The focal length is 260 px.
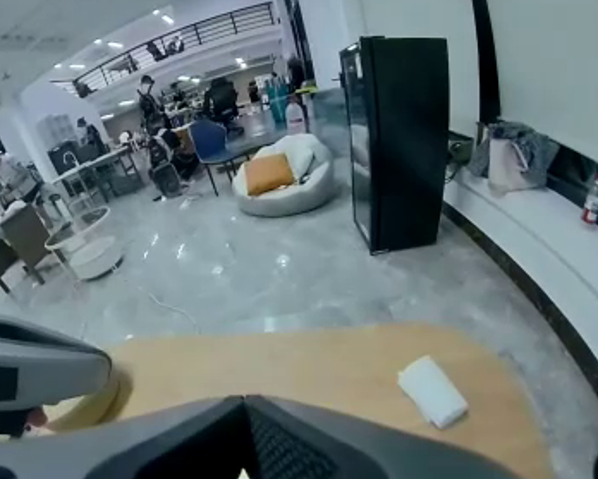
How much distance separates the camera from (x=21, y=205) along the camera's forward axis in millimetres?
1633

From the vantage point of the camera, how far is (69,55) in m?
2.714

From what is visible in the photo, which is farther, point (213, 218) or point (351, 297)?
point (213, 218)

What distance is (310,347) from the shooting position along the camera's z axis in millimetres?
489

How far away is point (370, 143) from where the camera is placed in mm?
1151

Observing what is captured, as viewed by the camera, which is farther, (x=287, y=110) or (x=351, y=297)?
(x=287, y=110)

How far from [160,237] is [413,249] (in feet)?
6.507

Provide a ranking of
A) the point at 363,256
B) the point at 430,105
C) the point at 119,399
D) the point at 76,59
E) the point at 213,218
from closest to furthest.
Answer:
the point at 119,399
the point at 430,105
the point at 363,256
the point at 213,218
the point at 76,59

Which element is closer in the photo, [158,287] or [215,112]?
[158,287]

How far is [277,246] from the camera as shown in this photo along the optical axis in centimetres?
168.0

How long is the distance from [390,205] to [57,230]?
244.7 centimetres

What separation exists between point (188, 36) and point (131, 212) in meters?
4.505

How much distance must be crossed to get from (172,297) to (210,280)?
0.830ft

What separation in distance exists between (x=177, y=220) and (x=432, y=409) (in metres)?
2.489

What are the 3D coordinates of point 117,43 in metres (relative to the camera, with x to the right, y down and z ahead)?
(-3.273, -4.006, 3.692)

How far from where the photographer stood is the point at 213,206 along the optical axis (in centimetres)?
247.3

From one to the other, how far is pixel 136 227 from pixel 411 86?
106.08 inches

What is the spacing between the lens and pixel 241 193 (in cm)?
210.1

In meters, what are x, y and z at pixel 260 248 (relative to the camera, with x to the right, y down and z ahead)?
(-0.252, 0.055, 1.691)

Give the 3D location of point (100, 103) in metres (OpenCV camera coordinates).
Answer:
(-3.917, -2.985, 4.114)

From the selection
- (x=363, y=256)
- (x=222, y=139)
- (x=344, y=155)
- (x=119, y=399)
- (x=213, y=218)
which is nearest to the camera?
(x=119, y=399)

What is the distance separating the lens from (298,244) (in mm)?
1654

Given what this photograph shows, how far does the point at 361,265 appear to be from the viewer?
1.396 m
